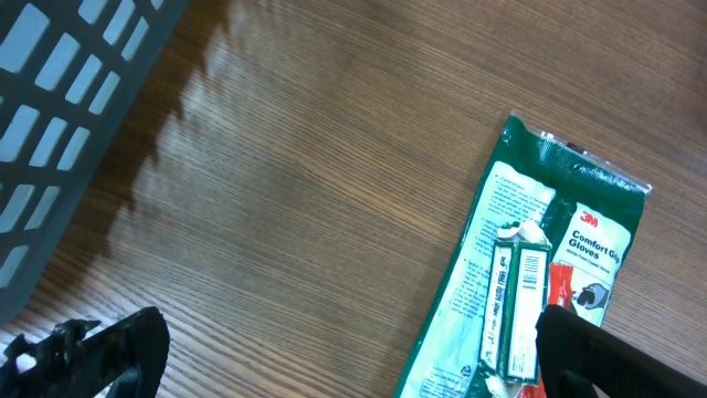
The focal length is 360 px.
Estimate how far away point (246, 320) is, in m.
0.26
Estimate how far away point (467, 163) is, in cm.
28.2
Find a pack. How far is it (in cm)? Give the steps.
Location: (550, 187)
Opposite edges: (453, 254), (604, 315)
Size in the image = sqrt((604 - 453)^2 + (315 - 254)^2) = 163 px
Physical size ≈ 12.5 cm
Depth = focal length * physical size / size in the image = 360 * 12.5 / 163 = 27.6 cm
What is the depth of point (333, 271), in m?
0.27
